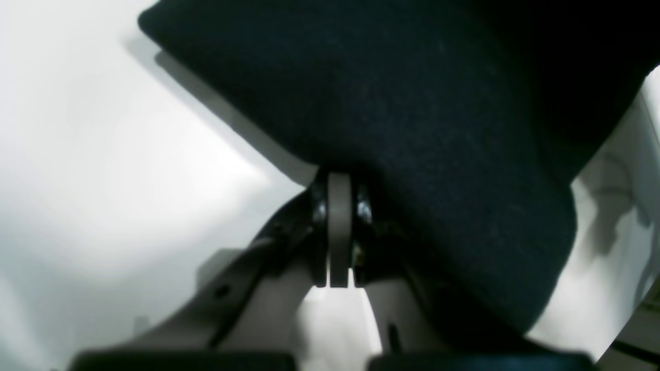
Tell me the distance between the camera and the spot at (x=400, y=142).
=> about 120 millimeters
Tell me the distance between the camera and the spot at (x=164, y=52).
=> about 104 millimeters
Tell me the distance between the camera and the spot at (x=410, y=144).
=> about 121 millimeters
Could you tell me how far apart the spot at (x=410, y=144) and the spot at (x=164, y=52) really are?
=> about 103 millimeters
